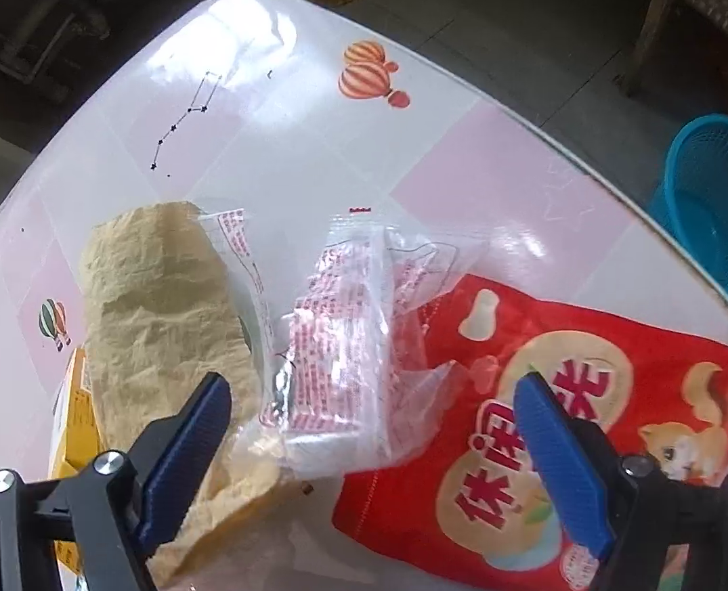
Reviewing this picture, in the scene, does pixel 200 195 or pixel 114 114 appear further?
pixel 114 114

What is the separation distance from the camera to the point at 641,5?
1.840 feet

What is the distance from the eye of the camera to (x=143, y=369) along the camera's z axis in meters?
0.160

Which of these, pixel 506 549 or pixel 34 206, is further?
pixel 34 206

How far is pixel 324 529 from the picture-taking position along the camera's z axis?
0.198m

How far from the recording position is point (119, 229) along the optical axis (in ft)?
0.582

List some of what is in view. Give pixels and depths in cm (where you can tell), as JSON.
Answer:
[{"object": "table", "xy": [435, 143], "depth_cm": 20.0}, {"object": "red snack bag", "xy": [640, 370], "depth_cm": 14.5}, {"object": "crumpled clear plastic wrapper", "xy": [354, 332]}, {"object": "brown paper bag", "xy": [164, 332], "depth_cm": 16.5}, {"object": "yellow box", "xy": [73, 427]}]

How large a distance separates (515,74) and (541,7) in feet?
0.656

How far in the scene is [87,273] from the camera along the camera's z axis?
0.180 metres

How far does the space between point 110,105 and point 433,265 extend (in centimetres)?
32.0

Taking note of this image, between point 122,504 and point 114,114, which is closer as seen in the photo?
point 122,504

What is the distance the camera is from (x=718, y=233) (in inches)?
19.30

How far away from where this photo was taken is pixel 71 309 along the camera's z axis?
27.5 cm

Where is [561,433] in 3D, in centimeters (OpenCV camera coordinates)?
(4.4, 3.2, 8.2)

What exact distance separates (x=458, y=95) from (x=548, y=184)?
2.70 inches

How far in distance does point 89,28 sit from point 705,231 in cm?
156.9

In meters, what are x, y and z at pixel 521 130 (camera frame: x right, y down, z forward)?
(0.080, -0.083, 0.188)

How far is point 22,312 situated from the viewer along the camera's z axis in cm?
30.1
